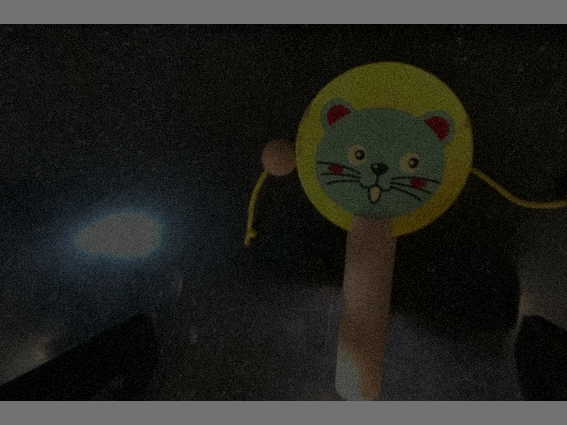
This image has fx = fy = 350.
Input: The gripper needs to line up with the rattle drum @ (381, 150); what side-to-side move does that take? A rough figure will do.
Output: right: 18mm
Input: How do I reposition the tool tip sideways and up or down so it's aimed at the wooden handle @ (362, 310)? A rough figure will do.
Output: right: 14mm, up: 7mm
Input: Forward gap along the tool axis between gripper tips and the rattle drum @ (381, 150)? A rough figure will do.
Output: around 20mm
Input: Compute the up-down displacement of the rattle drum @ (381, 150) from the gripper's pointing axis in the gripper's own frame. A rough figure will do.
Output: up: 49mm
